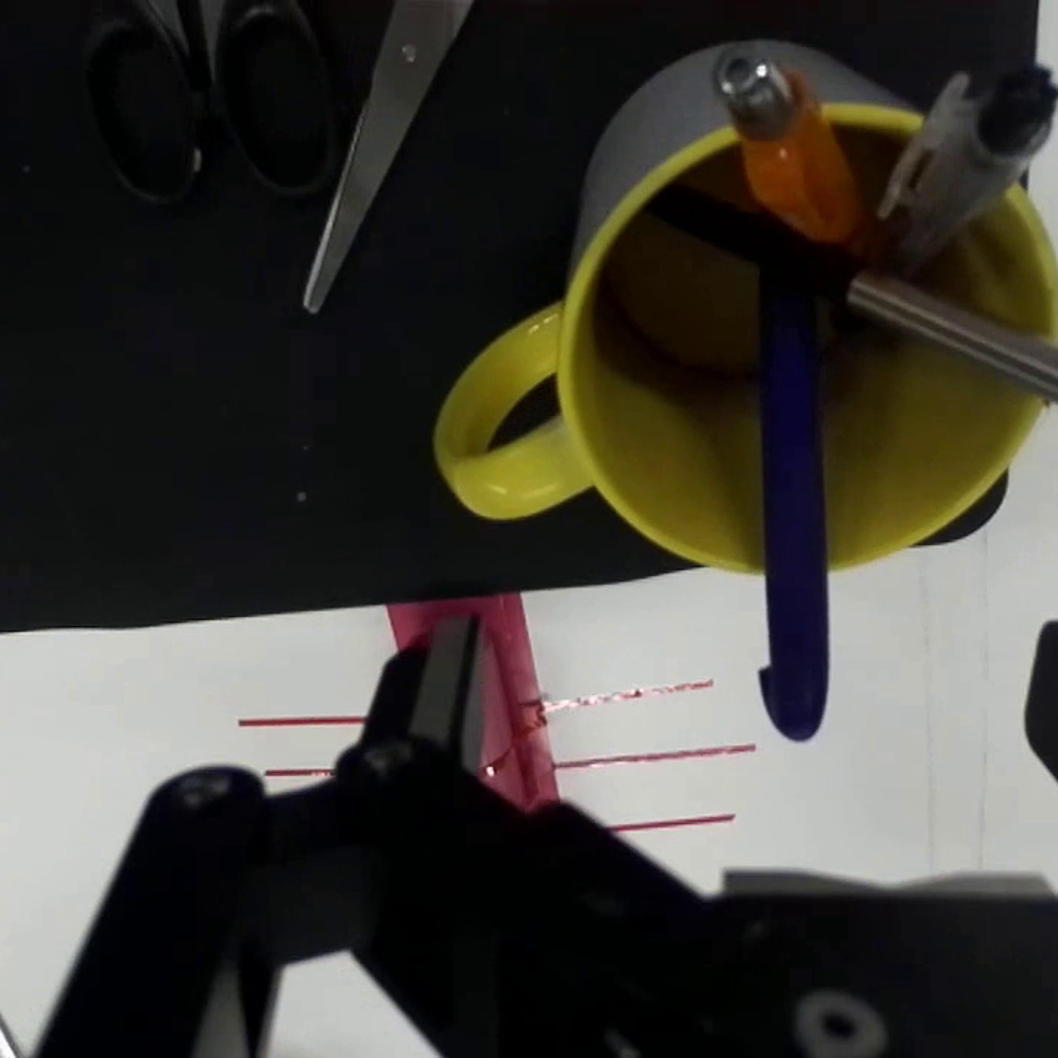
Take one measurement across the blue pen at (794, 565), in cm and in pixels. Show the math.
Actual size ≈ 8.7 cm
Edges: (794, 281), (794, 739)
Apparent size = 739 − 281 = 458 px
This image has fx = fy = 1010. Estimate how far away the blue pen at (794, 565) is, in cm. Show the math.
Distance from the camera = focal length × actual size / apparent size = 1010 × 8.7 / 458 = 19.2 cm
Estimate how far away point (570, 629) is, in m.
0.322
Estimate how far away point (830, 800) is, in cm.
35.1
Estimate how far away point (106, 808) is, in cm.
38.5
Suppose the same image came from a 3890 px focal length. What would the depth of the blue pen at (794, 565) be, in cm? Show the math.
Distance from the camera = focal length × actual size / apparent size = 3890 × 8.7 / 458 = 73.9 cm
